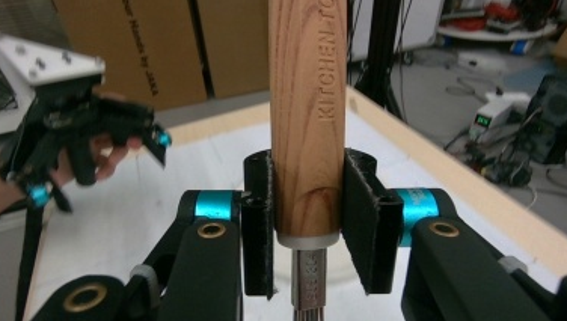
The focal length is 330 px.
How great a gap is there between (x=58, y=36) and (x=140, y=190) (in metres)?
2.190

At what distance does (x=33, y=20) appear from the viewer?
1.956m

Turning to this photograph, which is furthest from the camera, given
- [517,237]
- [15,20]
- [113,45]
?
[15,20]

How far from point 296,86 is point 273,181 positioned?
28mm

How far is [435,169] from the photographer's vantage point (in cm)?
47.8

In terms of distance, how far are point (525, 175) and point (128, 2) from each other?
6.261 ft

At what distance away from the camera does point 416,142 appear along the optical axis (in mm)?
537

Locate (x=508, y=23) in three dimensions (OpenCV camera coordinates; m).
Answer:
(1.508, -0.919, 2.248)

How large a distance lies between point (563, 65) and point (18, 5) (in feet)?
10.894

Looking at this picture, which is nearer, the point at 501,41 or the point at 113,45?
the point at 113,45

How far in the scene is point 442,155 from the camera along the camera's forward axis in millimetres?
506

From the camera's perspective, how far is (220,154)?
51.8 cm

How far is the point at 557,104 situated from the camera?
1.283 meters

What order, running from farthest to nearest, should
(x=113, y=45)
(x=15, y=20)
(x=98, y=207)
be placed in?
(x=15, y=20) > (x=113, y=45) > (x=98, y=207)

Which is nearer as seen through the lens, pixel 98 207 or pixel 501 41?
pixel 98 207

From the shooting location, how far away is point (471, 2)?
7.984ft

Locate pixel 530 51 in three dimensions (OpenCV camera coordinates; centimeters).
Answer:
(169.4, -74.6, 231.1)

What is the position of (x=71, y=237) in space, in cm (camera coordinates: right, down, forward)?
(-26.6, 9.7, 39.8)

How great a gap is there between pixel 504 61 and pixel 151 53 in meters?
2.221

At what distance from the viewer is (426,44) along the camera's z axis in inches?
91.80

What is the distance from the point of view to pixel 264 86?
80.52 inches

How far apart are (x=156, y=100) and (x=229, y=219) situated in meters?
1.957

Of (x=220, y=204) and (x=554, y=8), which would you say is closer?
(x=220, y=204)
